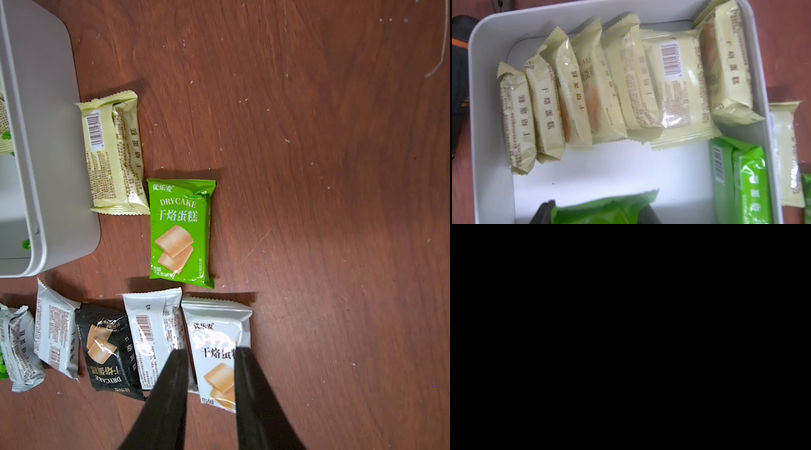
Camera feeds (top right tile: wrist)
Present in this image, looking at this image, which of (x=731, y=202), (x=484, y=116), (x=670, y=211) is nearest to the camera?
(x=484, y=116)

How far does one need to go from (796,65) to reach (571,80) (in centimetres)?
19.6

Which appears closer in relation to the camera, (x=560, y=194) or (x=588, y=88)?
(x=588, y=88)

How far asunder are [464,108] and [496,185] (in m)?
0.07

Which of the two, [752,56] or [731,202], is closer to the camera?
[752,56]

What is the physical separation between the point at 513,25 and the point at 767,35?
216 mm

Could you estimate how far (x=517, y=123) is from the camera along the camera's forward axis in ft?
0.46

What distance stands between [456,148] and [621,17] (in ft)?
0.59

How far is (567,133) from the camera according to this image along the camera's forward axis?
6.00 inches

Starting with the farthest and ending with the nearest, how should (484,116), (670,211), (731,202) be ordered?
(670,211) > (731,202) > (484,116)

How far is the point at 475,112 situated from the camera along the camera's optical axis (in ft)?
0.41

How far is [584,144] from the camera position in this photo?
0.15 m

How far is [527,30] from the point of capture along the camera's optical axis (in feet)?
0.51

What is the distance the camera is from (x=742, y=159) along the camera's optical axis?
153 mm

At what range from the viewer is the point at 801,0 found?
204 mm

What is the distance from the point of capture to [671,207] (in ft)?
0.64

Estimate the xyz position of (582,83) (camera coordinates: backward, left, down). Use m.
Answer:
(-0.148, 0.036, -0.020)

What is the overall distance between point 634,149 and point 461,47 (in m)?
0.16

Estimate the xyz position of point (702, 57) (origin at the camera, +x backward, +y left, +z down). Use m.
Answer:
(-0.173, -0.054, -0.041)

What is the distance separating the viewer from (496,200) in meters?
0.15

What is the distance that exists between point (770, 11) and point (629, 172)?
185 mm

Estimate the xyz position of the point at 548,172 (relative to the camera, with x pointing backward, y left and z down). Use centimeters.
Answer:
(-18.3, 7.5, 5.1)

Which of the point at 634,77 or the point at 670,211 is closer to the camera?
the point at 634,77
